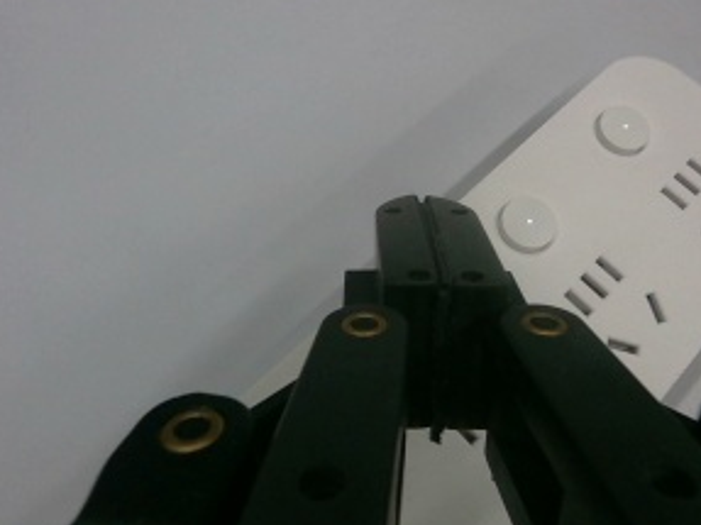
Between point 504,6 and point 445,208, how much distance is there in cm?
13.3

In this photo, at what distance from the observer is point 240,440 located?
6.0cm

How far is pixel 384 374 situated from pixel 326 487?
0.055 feet

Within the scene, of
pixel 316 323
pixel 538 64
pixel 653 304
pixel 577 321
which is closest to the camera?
pixel 577 321

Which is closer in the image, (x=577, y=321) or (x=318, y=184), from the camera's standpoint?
(x=577, y=321)

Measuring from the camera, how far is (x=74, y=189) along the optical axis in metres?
0.172

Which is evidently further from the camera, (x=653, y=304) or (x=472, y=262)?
(x=653, y=304)

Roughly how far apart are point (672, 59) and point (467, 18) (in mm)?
79

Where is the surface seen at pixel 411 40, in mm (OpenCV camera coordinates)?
(23, -82, 195)

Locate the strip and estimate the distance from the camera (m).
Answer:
(648, 230), 0.133 m

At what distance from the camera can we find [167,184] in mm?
173

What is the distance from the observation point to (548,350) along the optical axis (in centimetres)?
6.9

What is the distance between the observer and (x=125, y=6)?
20.0 cm

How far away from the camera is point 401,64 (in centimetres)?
19.1

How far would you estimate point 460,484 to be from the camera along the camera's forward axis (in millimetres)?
110

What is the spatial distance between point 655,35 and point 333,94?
0.127 meters

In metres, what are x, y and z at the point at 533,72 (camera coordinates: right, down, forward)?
(0.067, -0.070, 0.190)

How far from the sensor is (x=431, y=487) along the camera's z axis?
0.365 feet
